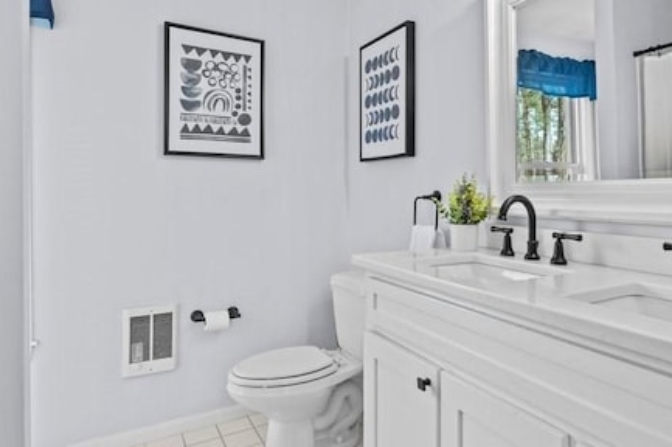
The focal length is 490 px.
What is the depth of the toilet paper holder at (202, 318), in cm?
230.2
